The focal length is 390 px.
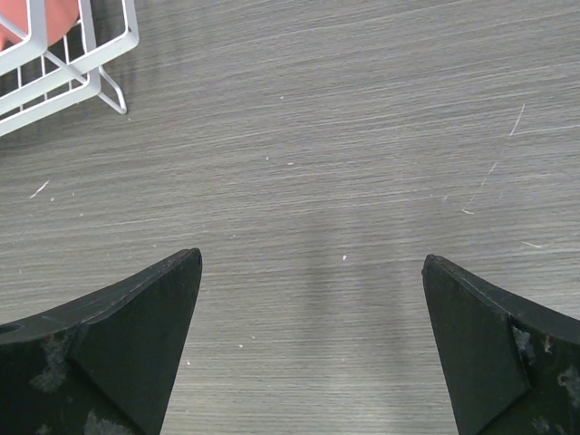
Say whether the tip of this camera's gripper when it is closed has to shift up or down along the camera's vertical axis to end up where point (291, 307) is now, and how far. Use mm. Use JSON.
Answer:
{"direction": "down", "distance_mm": 51}

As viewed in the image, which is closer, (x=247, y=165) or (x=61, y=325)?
(x=61, y=325)

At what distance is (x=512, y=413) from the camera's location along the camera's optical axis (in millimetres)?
80

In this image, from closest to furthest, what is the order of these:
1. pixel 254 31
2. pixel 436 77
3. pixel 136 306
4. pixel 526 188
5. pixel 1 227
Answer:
pixel 136 306
pixel 526 188
pixel 436 77
pixel 254 31
pixel 1 227

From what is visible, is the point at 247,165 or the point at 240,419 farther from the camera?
the point at 247,165

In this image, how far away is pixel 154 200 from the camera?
1.168 feet

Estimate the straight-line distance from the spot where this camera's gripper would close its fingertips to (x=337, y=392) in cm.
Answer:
16.2

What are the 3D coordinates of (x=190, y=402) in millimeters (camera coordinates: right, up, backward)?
(-74, -140, -299)

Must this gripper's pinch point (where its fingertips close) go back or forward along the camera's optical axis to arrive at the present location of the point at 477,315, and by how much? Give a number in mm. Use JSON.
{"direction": "back", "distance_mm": 52}

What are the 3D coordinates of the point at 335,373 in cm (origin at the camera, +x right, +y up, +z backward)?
(3.2, -11.0, -27.4)

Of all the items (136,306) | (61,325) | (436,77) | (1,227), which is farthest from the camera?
(1,227)

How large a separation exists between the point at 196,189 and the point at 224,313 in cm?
10.9

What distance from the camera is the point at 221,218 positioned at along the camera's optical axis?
0.33 metres

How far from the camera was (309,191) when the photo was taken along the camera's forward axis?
0.32 m

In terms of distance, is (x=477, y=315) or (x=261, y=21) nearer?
(x=477, y=315)

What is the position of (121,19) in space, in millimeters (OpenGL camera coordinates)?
(-179, 211, -428)

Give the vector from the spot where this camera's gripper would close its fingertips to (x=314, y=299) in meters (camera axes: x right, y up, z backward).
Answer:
(0.011, -0.044, -0.142)

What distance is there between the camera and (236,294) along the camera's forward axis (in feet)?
1.02

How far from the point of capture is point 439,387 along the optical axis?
0.826 ft

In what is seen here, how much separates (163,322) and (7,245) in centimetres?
35.7

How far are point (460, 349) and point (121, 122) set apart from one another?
37.6 centimetres

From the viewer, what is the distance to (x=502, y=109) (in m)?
0.29

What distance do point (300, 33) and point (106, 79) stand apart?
7.58 inches

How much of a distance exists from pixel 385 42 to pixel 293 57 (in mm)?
83

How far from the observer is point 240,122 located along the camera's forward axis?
0.35 metres

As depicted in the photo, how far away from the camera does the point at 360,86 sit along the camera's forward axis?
32.7 centimetres

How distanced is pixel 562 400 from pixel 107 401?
0.09 m
